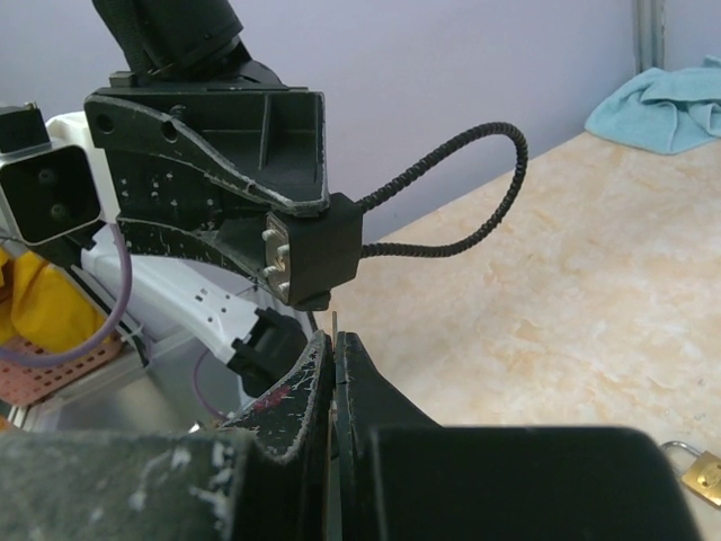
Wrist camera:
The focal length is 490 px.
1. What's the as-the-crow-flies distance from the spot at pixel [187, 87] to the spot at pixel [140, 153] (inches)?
1.5 inches
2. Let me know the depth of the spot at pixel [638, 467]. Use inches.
1.3 inches
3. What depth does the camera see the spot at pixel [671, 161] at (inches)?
28.1 inches
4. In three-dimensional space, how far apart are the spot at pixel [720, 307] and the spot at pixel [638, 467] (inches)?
23.9 inches
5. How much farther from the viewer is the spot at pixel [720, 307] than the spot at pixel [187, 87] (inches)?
11.9 inches
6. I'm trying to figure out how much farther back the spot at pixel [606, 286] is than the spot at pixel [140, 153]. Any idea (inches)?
14.8 inches
